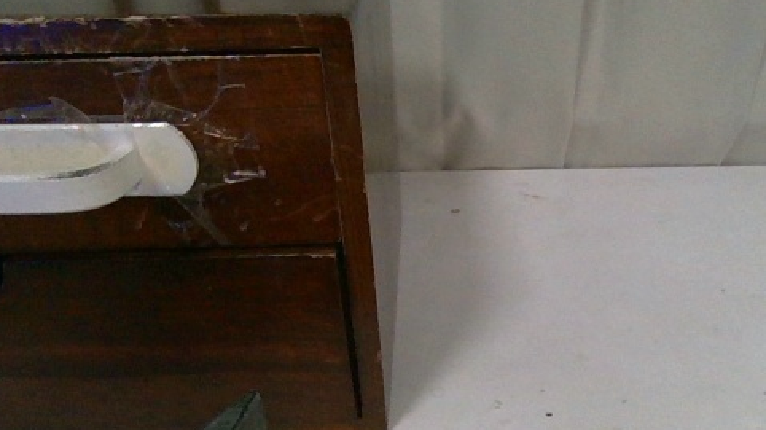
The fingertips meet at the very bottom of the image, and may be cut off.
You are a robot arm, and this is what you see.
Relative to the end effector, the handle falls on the left.
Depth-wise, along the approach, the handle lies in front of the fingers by 12.5 centimeters.
